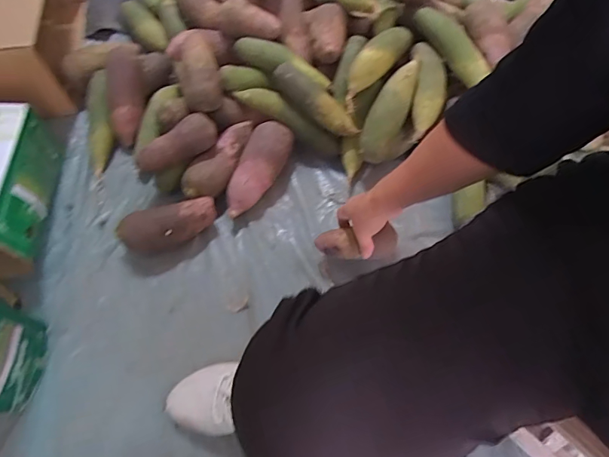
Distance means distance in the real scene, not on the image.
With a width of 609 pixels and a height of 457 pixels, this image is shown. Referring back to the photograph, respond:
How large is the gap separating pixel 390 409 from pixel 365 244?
389 millimetres

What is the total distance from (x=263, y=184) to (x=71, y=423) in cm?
46.1

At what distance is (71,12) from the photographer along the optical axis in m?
1.007

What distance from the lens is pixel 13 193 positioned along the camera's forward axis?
673mm

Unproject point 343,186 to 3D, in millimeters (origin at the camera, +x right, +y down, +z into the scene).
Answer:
(71, -78, 789)

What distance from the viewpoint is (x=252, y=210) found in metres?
0.765

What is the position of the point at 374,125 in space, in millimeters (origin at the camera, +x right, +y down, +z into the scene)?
(123, -181, 749)

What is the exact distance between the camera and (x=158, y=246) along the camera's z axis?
27.93 inches

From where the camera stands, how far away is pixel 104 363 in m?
0.677

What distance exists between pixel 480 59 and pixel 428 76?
0.315 feet

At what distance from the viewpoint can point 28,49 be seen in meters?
0.744

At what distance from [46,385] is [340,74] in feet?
2.306

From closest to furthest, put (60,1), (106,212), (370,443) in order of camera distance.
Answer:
(370,443) < (106,212) < (60,1)

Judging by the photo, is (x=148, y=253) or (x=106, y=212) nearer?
(x=148, y=253)

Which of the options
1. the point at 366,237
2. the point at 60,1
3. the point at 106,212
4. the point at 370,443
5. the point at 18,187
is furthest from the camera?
the point at 60,1

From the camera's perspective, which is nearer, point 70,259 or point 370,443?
point 370,443

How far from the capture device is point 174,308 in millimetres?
712

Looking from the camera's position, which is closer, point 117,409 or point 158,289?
point 117,409

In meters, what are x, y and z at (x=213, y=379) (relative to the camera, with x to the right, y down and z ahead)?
(-0.126, 0.209, 0.602)

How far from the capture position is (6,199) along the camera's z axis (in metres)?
0.657

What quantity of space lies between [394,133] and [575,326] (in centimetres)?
50.2

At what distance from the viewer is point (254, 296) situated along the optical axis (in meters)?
0.696

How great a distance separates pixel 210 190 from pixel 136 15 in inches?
20.08
